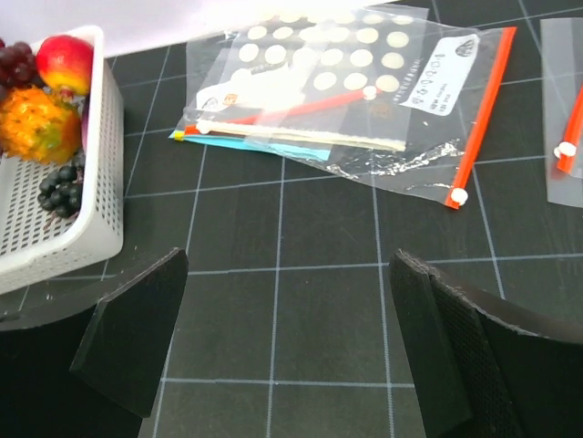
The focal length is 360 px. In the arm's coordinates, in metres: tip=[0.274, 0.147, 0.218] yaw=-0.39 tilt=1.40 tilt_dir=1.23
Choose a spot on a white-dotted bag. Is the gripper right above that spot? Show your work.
White-dotted bag: pixel (319, 65)
Where the gripper would land: (347, 347)
Offset right in the image: about -0.010 m
Offset up in the image: about 0.361 m
Image right, in the arm's axes = (cos(yaw), sin(yaw)) = (cos(-0.39), sin(-0.39)) = (0.925, -0.380)
Image up, in the arm's axes = (-sin(yaw), cos(yaw)) = (0.380, 0.925)
Move = offset right * image right + offset up * image up = -0.010 * (0.925, -0.380) + 0.361 * (0.380, 0.925) = (0.128, 0.338) m
New position = tip + move = (0.274, 0.147) + (0.128, 0.338) = (0.402, 0.485) m
Length of the move = sqrt(0.128^2 + 0.338^2) = 0.361 m
Lined up (within 0.02 m)? 0.361 >= 0.02, so no
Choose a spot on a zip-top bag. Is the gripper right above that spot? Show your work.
Zip-top bag: pixel (437, 118)
Where the gripper would land: (347, 347)
Offset right in the image: about 0.122 m
Offset up in the image: about 0.248 m
Image right, in the arm's axes = (cos(yaw), sin(yaw)) = (cos(-0.39), sin(-0.39)) = (0.925, -0.380)
Image up, in the arm's axes = (-sin(yaw), cos(yaw)) = (0.380, 0.925)
Move = offset right * image right + offset up * image up = 0.122 * (0.925, -0.380) + 0.248 * (0.380, 0.925) = (0.207, 0.183) m
New position = tip + move = (0.274, 0.147) + (0.207, 0.183) = (0.481, 0.330) m
Length of the move = sqrt(0.207^2 + 0.183^2) = 0.276 m
Lined up (within 0.02 m)? 0.276 >= 0.02, so no
